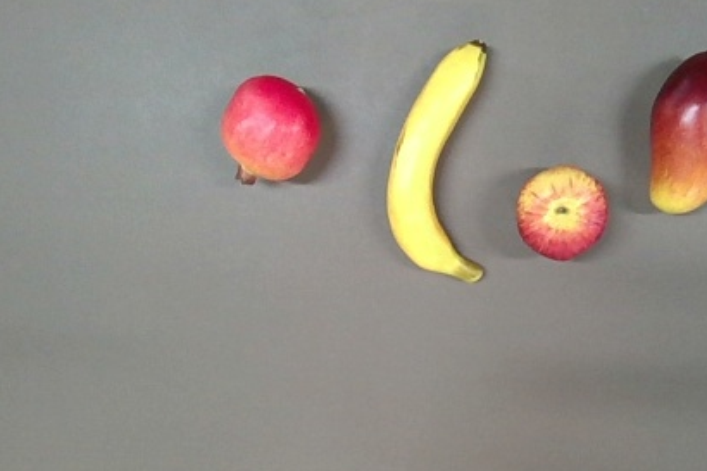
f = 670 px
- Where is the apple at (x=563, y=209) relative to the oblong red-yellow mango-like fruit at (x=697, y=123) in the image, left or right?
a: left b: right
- a
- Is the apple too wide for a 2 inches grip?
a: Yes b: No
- a
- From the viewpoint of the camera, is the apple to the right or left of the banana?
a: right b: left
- a
